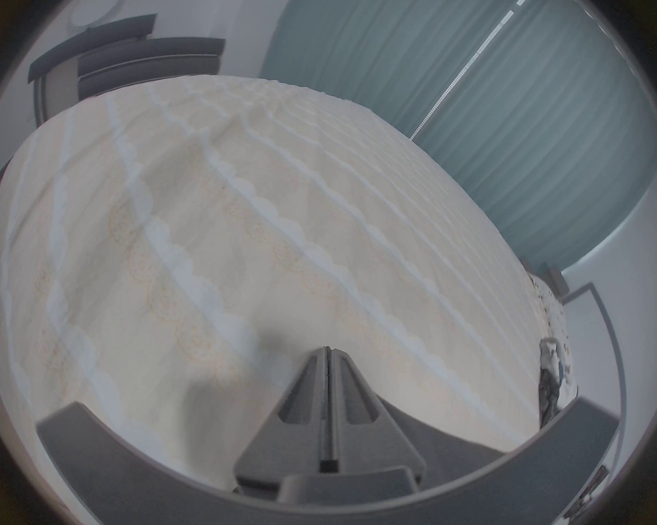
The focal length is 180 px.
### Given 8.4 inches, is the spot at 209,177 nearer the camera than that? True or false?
True.

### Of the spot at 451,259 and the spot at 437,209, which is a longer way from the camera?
Looks like the spot at 437,209.

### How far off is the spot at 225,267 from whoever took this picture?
Close to 4 inches.

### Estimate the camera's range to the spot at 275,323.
It's about 4 inches away.

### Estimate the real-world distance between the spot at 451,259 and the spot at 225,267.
Estimated: 12 inches.

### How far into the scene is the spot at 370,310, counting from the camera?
Roughly 5 inches.

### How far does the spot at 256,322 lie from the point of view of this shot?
It's 4 inches away.

